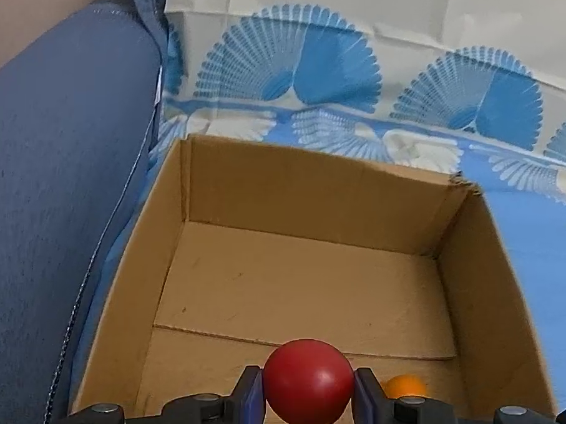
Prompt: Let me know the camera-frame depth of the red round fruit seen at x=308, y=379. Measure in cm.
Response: ~13.7 centimetres

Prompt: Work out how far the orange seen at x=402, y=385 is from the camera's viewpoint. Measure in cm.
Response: ~33.4 centimetres

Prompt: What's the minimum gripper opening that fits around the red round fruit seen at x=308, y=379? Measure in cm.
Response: ~2.9 centimetres

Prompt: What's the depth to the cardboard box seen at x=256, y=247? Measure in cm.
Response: ~44.9 centimetres

